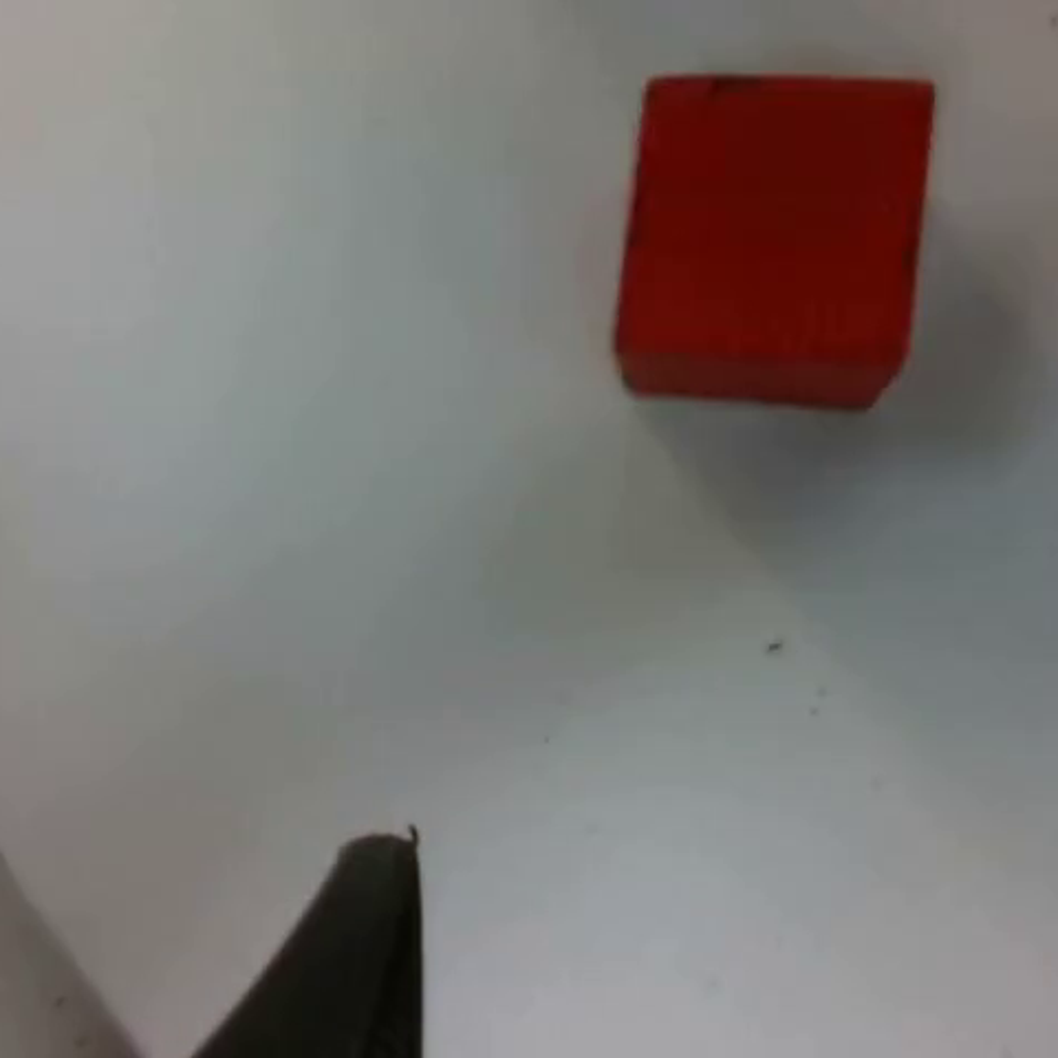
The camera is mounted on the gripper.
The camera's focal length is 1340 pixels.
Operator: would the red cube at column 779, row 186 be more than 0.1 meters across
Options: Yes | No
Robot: No
